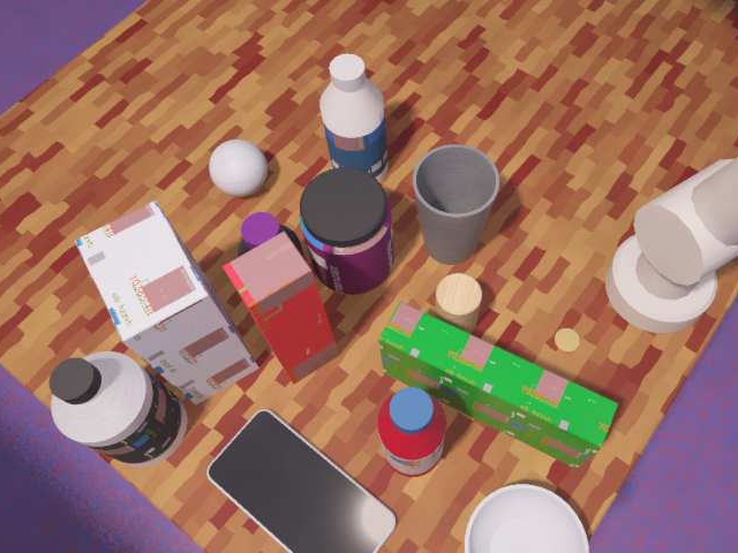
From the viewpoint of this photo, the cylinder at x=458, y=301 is 56 centimeters away.
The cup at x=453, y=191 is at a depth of 62 centimeters.
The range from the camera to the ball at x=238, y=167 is 65 centimeters.
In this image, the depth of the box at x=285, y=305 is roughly 47 centimeters.
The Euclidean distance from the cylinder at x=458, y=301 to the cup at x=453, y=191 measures 12 centimeters.
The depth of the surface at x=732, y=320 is 134 centimeters.
